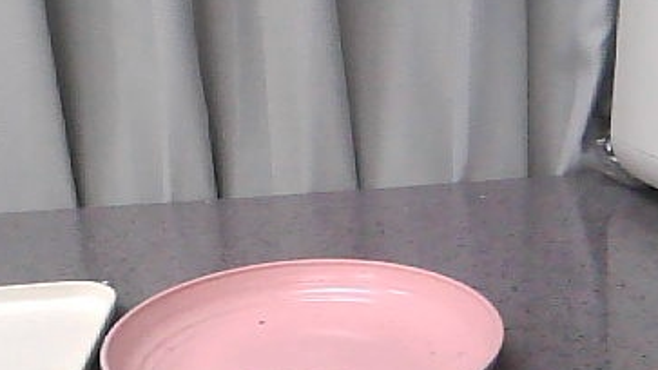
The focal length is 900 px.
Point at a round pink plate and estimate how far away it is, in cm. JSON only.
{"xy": [403, 332], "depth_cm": 49.0}
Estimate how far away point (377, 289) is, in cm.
53.0
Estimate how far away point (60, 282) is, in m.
0.581
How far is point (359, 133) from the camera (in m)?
0.827
